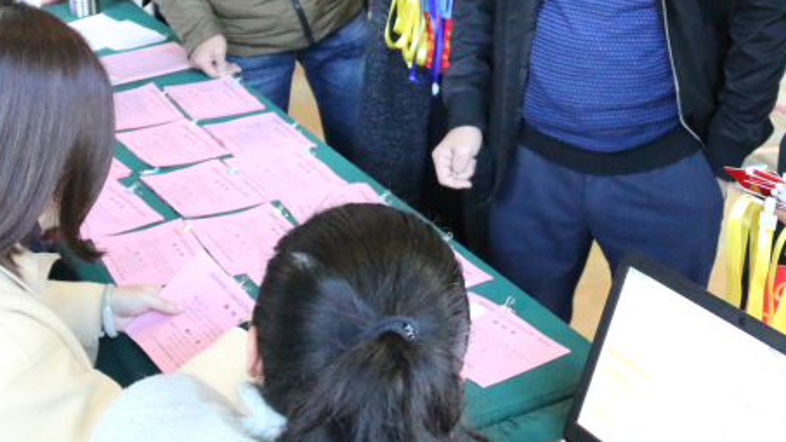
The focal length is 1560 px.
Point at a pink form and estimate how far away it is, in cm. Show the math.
Position in the image: (196, 318)
Endpoints: (148, 354), (235, 279)
Size in the image = √((235 − 148)² + (354 − 279)²) = 115 px
Physical size ≈ 17.3 cm
Depth = focal length × physical size / size in the image = 1560 × 17.3 / 115 = 234.7 cm
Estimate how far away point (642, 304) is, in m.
2.02
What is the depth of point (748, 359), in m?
1.91
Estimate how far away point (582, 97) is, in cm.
272.6
